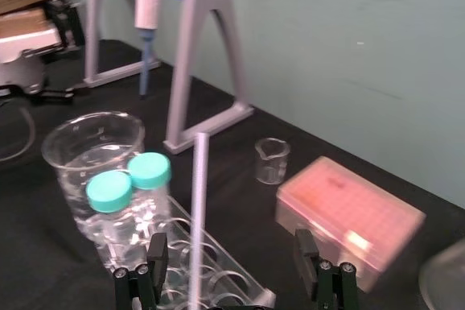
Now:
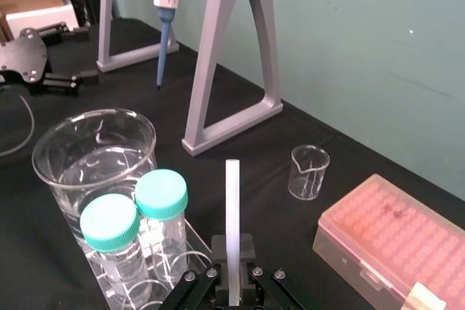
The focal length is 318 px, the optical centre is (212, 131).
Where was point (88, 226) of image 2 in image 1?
[93, 192]
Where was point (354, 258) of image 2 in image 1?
[306, 220]
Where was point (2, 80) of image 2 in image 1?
[6, 93]
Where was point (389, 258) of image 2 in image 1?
[333, 217]
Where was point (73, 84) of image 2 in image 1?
[68, 95]
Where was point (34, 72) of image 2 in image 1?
[35, 85]
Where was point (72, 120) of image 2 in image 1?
[71, 122]
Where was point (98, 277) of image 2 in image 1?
[98, 248]
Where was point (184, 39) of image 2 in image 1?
[164, 57]
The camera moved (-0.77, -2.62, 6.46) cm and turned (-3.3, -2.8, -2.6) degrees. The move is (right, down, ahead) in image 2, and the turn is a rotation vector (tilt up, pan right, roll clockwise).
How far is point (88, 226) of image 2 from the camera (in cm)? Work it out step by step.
Same point in image 1: (93, 192)
Lens distortion: small
Corrected for the turn = (93, 192) rotated by (3.3, 2.8, 2.6) degrees = (109, 167)
Shift in y = 167 - 226 = -59 px
Pixels from centre = 167 - 131 = 36 px
Depth = (focal length × move down - pixels from centre × move ahead) / shift = (318 × (-2.62) - 36 × 6.46) / (-59) = (-833.16 - 232.56) / (-59) = -1065.72 / (-59) = 18.1 cm
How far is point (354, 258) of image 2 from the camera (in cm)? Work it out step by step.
Same point in image 1: (306, 220)
Lens distortion: small
Corrected for the turn = (306, 220) rotated by (3.3, 2.8, 2.6) degrees = (318, 206)
Shift in y = 206 - 258 = -52 px
Pixels from centre = 206 - 131 = 75 px
Depth = (focal length × move down - pixels from centre × move ahead) / shift = (318 × (-2.62) - 75 × 6.46) / (-52) = (-833.16 - 484.5) / (-52) = -1317.66 / (-52) = 25.3 cm
